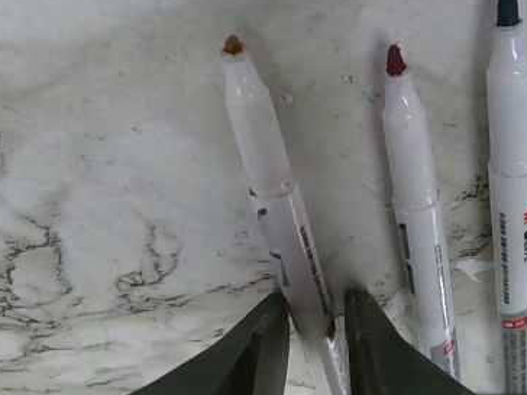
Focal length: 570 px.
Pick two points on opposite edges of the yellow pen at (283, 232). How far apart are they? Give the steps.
Actual span ≈ 1.0 cm
Opposite edges: (263, 239), (309, 225)
Span in pixels = √((309 − 263)² + (239 − 225)²) = 48 px
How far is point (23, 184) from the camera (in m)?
0.12
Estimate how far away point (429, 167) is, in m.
0.11
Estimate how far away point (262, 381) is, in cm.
9.7
